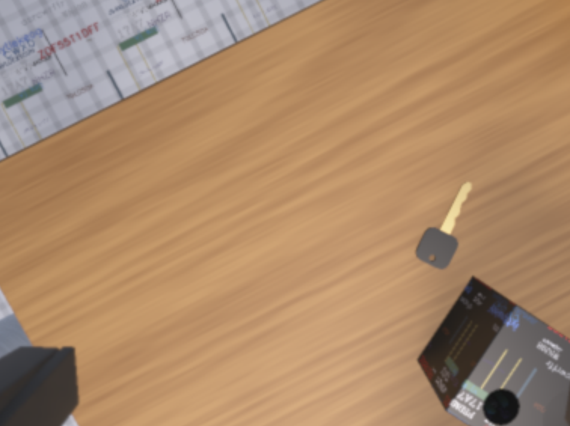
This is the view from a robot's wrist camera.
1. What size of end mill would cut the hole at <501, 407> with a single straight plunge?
1.8 cm
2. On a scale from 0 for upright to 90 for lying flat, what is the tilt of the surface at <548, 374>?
90 degrees
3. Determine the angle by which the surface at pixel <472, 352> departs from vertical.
0 degrees
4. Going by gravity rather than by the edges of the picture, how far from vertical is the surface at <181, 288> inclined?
90 degrees
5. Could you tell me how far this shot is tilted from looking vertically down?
5 degrees
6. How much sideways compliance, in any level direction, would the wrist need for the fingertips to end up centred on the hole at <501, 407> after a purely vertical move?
12.1 cm
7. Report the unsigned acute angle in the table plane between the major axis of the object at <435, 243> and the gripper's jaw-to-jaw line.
66 degrees
